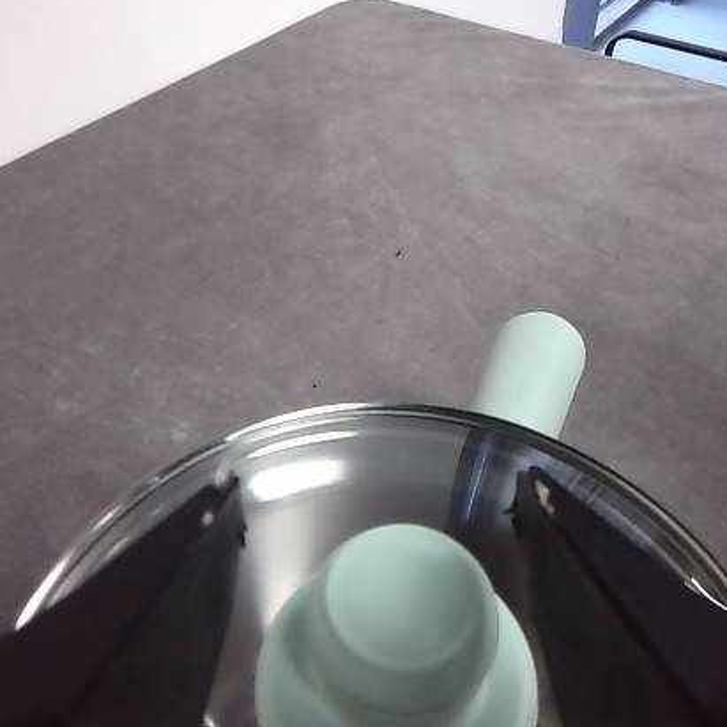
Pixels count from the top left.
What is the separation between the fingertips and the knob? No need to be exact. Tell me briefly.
Close to 1 in.
